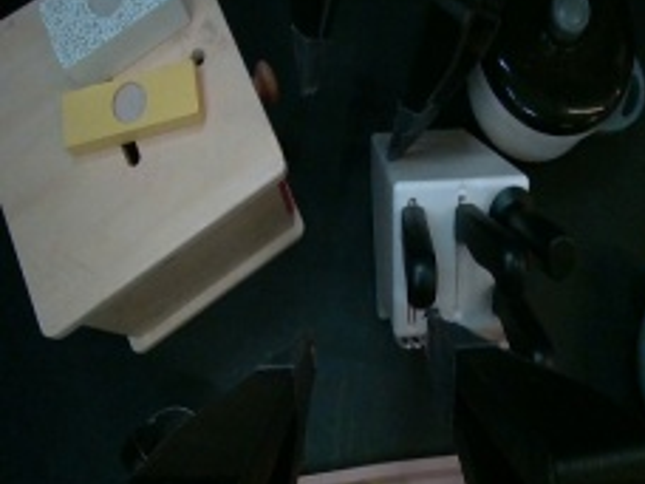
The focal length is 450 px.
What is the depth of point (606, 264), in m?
0.34
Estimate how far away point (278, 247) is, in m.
0.34
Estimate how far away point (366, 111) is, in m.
0.36
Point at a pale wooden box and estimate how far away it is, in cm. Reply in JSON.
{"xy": [103, 242], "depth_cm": 23.6}
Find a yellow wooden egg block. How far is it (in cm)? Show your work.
Location: (165, 100)
Endpoints: (64, 126), (198, 90)
Span in the image = √((198 − 64)² + (126 − 90)²) = 139 px
Real span ≈ 7.3 cm
Distance = focal length × real span ÷ span in the image = 450 × 7.3 ÷ 139 = 23.6 cm
